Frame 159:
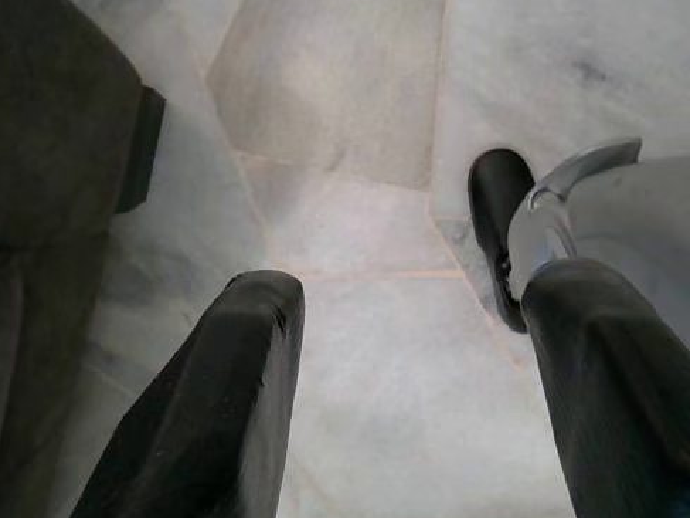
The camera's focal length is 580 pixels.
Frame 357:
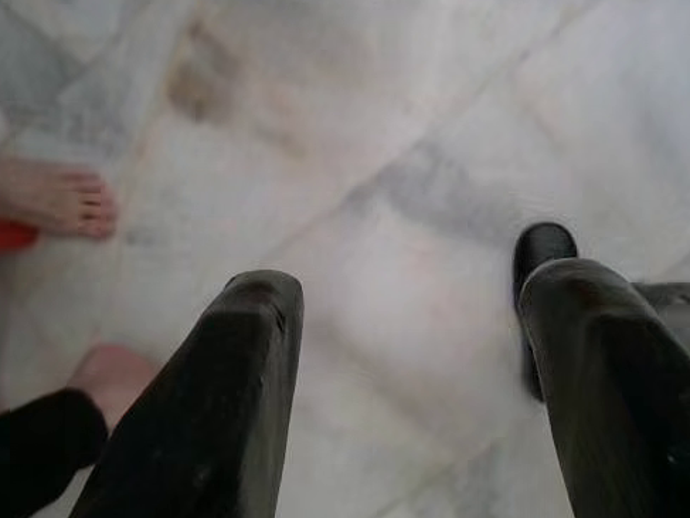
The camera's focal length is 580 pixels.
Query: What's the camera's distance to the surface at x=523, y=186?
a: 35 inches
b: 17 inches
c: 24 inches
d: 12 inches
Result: c
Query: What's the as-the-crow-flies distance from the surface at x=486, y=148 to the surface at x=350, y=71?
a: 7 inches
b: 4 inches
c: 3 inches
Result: a
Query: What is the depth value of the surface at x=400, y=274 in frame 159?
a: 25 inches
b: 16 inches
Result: a
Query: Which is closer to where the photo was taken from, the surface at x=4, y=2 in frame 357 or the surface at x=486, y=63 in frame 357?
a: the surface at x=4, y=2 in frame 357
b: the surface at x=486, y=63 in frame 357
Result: b
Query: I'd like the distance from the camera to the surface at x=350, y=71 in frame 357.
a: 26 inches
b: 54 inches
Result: a
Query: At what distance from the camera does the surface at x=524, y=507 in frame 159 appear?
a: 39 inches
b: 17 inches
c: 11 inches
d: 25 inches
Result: d
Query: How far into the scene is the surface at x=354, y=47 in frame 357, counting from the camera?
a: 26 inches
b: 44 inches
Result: a
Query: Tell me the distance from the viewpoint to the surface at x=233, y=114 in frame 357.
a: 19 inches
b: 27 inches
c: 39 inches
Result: b
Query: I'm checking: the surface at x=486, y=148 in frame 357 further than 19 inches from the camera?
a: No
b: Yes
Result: b
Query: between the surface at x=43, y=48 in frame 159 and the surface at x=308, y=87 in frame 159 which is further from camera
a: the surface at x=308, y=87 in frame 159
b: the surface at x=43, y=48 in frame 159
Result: a
